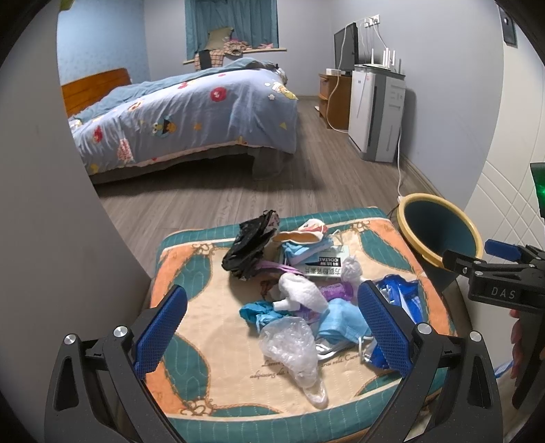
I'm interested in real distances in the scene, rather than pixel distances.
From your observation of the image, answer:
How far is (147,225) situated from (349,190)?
0.95 metres

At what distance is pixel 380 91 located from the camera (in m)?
0.92

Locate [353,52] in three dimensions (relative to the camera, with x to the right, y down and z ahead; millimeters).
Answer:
(614, -1301, 1157)

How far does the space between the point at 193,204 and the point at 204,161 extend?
46.0cm

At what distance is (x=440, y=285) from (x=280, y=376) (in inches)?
16.23

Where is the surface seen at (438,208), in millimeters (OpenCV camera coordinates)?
(469, -41, 465)

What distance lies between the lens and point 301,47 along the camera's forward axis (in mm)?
2371

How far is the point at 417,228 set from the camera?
0.52 m

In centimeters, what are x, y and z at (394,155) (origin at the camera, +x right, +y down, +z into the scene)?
(81.9, -44.6, 120.8)

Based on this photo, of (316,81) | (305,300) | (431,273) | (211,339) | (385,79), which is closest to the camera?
(305,300)

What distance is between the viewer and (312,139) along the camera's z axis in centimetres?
149.1

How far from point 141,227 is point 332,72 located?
1765 mm

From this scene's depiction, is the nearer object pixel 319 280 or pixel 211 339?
pixel 211 339

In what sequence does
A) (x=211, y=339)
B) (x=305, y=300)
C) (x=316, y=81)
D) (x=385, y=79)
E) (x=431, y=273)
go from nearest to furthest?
(x=305, y=300) → (x=211, y=339) → (x=431, y=273) → (x=385, y=79) → (x=316, y=81)

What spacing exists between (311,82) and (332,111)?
169.2cm

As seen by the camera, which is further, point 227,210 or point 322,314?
point 227,210

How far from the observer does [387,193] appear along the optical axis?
94.2 cm

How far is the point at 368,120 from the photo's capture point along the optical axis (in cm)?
105.9

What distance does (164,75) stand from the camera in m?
2.62

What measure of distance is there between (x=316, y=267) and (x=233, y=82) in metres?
0.88

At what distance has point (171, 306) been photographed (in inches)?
3.61

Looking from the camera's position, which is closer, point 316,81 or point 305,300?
point 305,300

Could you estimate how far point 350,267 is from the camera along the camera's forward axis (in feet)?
1.01
